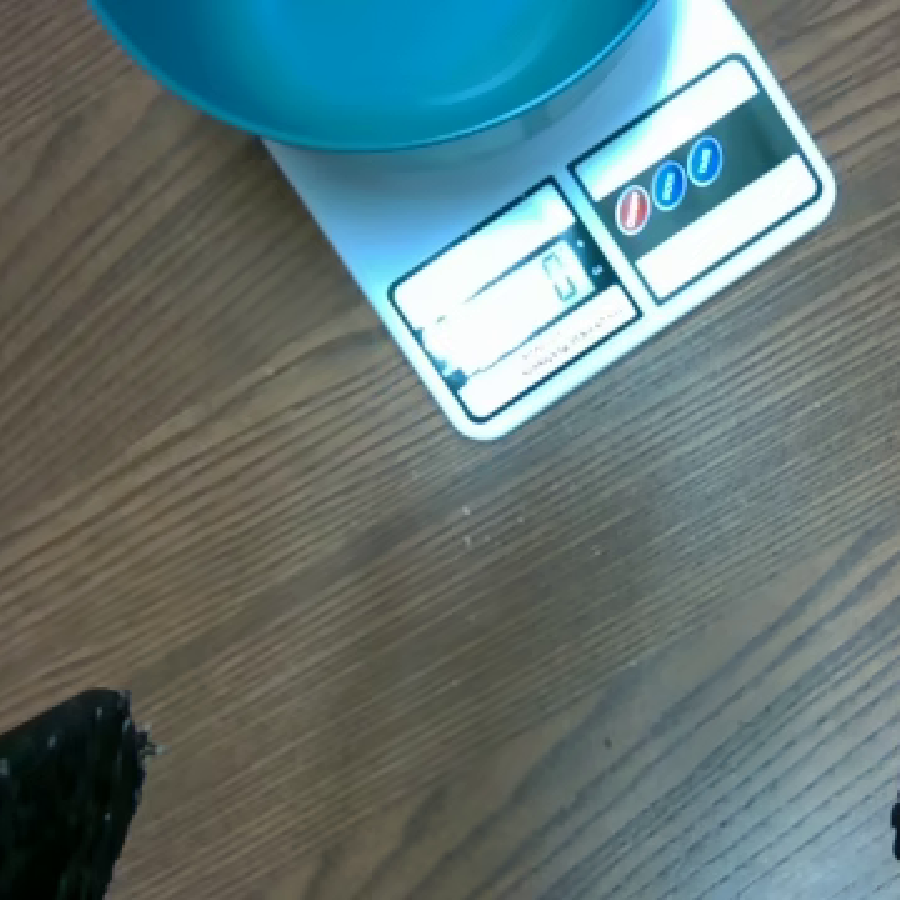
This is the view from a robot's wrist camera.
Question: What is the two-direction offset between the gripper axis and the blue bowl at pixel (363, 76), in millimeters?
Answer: 54 to the left, 66 up

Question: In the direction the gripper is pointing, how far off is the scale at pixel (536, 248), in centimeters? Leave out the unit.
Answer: 20.1

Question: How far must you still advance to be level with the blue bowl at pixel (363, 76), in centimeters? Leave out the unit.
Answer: 21.3

